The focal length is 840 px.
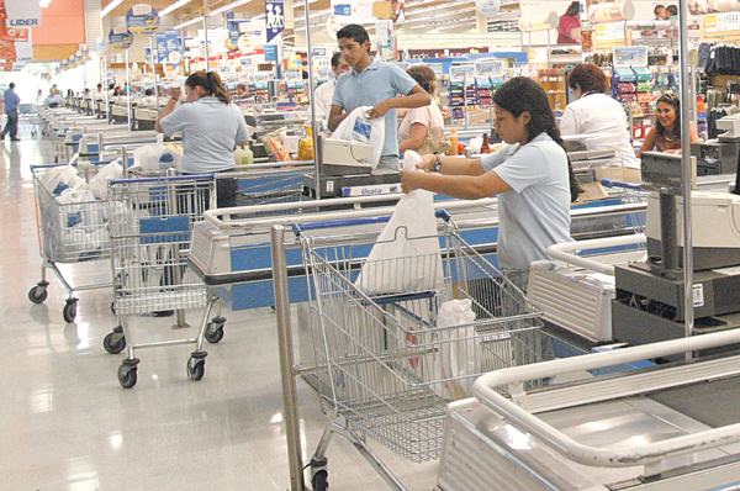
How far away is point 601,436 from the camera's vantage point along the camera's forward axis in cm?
153

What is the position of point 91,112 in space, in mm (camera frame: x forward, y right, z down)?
(19594, -6461, -3080)

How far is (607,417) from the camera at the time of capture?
63.2 inches

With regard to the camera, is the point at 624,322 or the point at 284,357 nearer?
the point at 624,322

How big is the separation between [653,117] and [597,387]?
956 centimetres

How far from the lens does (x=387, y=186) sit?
4.50m

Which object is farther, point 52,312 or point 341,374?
point 52,312

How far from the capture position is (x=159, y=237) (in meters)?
5.02

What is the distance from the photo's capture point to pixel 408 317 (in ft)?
9.65

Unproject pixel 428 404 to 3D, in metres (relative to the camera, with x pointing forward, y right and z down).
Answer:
(2.57, 0.18, 0.48)

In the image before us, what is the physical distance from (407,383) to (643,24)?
11282 mm

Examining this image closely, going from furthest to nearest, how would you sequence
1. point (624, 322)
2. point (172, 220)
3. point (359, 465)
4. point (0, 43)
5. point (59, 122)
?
point (0, 43) → point (59, 122) → point (172, 220) → point (359, 465) → point (624, 322)

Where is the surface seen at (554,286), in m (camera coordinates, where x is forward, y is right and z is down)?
(2.40, 0.53, 0.12)

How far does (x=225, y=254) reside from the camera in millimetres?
3412

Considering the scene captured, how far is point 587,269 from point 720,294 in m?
0.55

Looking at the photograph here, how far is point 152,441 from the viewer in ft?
12.3

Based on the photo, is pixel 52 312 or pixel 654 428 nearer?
pixel 654 428

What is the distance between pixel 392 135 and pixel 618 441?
142 inches

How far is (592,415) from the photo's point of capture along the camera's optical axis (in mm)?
1617

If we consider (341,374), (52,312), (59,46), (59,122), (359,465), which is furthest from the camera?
(59,46)

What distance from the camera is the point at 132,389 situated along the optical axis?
4438 mm

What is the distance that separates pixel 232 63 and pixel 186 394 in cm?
1888

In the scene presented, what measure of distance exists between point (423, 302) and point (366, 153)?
1.62m
